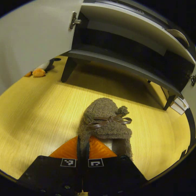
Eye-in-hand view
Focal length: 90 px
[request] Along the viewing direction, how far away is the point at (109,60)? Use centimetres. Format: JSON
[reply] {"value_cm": 21}
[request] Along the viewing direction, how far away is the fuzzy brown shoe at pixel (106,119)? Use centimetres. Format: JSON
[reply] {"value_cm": 12}
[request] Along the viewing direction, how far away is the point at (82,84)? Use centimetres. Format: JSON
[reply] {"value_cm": 30}
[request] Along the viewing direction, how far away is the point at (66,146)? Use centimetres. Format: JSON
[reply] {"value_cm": 10}
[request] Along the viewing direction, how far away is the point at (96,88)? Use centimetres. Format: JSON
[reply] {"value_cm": 30}
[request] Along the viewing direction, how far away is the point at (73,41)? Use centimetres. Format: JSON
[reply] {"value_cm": 22}
